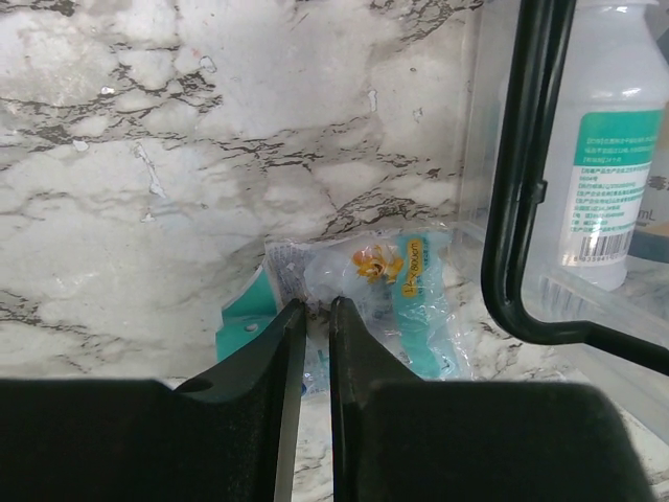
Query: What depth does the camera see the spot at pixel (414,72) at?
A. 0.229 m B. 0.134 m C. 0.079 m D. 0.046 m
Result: B. 0.134 m
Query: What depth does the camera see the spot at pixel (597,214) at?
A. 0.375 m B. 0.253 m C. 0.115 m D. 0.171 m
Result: C. 0.115 m
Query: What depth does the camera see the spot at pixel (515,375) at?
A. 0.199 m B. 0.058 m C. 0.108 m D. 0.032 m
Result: A. 0.199 m
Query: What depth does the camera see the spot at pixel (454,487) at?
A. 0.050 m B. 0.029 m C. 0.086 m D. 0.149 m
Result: B. 0.029 m
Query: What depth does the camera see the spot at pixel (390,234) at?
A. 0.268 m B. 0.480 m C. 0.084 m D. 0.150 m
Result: D. 0.150 m
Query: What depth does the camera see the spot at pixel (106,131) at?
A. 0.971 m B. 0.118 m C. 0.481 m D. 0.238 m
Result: B. 0.118 m
